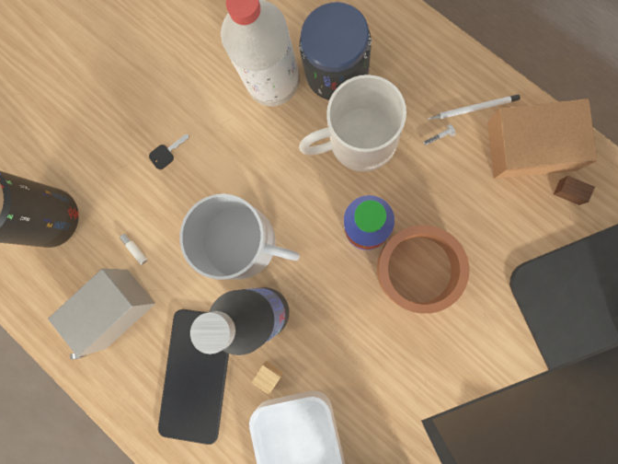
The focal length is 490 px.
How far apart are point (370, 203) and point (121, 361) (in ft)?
1.203

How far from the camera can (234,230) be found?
1.972 feet

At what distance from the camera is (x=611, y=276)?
55.3 cm

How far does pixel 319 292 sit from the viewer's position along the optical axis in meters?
0.589

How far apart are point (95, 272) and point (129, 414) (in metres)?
0.179

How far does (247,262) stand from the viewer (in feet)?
1.955

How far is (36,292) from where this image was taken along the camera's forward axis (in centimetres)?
62.0

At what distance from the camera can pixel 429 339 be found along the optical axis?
22.57 inches

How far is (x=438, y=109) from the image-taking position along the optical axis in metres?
0.598

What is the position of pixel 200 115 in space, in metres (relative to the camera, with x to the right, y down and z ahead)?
(-0.139, -0.148, 0.623)

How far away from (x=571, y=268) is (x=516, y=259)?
5.7 cm

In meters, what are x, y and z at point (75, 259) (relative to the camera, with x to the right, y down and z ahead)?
(-0.296, 0.034, 0.619)

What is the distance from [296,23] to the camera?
2.045 feet

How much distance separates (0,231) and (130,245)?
14.4cm

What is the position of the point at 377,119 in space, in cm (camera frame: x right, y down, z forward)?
(8.3, -13.6, 59.9)

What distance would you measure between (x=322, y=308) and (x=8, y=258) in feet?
1.343

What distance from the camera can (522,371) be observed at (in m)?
0.561
